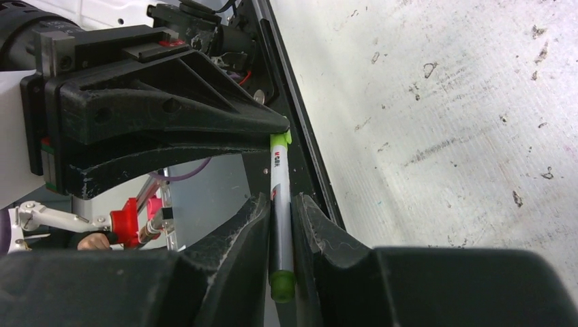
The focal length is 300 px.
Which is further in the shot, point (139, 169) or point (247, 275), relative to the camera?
point (139, 169)

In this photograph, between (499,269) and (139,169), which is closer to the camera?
(499,269)

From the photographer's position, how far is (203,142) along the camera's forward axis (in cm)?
17.4

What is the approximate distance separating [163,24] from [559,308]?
16.51 inches

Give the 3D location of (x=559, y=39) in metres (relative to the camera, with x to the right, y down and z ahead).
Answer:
(0.174, -0.079, 0.187)

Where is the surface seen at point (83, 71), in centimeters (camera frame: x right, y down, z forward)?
(-8.8, -3.9, 12.6)

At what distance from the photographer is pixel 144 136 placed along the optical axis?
15.7 cm

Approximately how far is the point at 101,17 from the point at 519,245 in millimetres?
471

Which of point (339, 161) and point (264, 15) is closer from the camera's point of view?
point (339, 161)

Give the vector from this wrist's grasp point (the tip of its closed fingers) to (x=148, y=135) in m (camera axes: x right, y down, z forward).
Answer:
(-0.071, -0.033, 0.008)

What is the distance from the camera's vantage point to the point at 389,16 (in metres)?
0.282

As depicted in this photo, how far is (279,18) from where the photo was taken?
423 millimetres

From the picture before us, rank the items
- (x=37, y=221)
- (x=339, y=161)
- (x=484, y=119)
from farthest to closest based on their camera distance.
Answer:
(x=37, y=221) > (x=339, y=161) > (x=484, y=119)

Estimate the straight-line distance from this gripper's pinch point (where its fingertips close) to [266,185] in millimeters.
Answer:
280

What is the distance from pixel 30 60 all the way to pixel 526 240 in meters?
0.309

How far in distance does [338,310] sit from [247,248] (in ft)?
0.110

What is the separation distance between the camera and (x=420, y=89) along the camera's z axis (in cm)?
25.7

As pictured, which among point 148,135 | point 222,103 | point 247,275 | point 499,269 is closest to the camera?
point 499,269

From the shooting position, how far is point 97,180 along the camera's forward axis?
5.58 inches

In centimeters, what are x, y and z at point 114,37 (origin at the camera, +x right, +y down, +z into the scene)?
(-8.5, -6.2, 14.4)

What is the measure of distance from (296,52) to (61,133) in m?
0.319

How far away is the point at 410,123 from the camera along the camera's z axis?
264 mm

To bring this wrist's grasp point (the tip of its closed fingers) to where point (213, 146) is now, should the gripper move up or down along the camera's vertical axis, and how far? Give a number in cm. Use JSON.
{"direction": "up", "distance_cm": 2.8}

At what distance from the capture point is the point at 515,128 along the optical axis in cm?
20.3

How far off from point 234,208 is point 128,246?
0.645m

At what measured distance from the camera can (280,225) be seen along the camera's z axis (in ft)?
0.389

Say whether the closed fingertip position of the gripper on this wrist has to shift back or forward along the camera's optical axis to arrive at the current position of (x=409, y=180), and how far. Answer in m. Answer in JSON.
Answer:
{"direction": "forward", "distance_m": 0.114}
